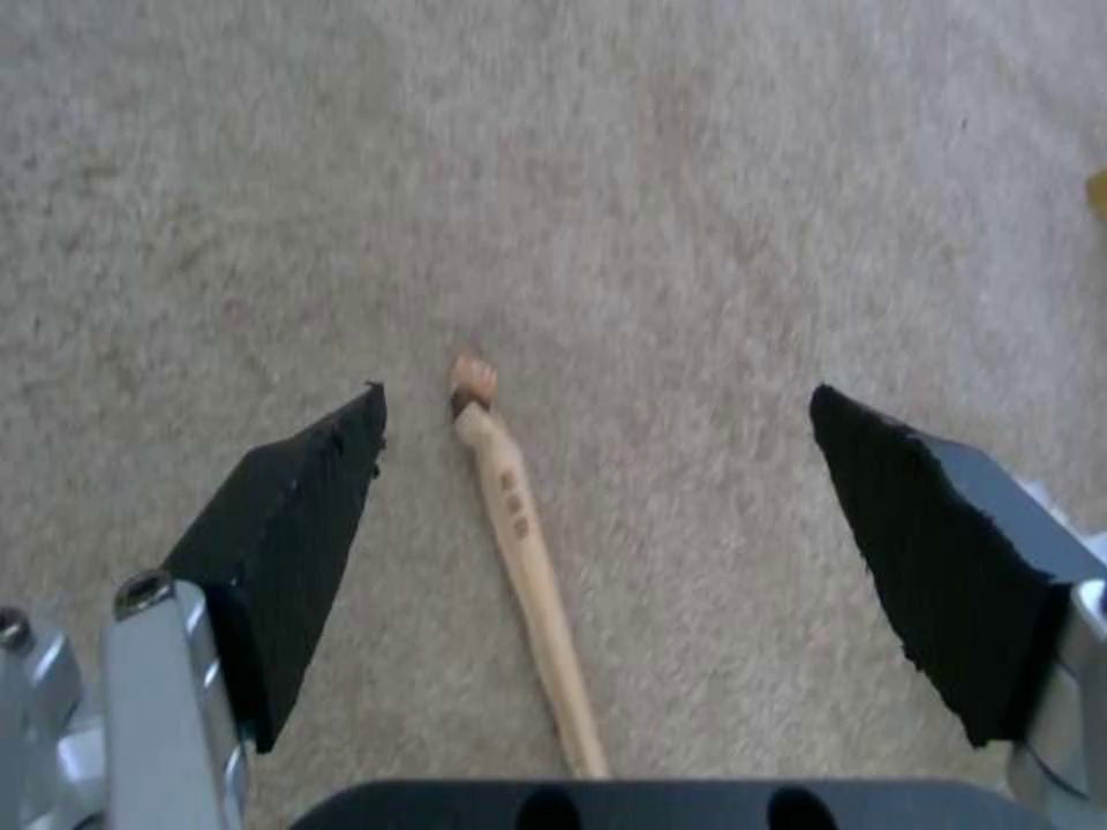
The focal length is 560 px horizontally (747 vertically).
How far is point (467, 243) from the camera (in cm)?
24.4
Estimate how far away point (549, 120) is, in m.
0.278
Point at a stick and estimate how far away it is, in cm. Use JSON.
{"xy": [524, 553], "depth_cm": 21.7}
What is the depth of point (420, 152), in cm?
24.3
